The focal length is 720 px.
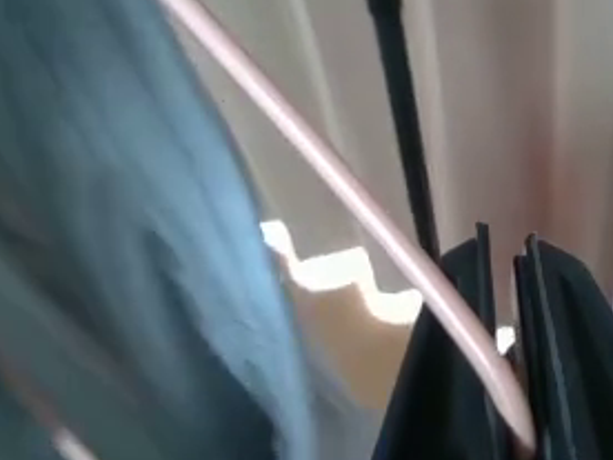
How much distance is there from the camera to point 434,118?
79.8 centimetres

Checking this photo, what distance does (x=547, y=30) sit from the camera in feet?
2.012

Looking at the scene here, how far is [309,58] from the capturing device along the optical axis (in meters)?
0.835

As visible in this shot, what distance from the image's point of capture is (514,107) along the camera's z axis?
71.4 centimetres

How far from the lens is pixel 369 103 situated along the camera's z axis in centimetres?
83.9

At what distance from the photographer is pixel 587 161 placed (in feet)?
2.284

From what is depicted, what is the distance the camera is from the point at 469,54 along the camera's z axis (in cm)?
70.4

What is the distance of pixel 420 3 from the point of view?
0.689m

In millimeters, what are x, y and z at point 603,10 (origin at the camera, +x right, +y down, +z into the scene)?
(238, -179, 554)

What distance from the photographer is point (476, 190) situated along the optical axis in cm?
84.7
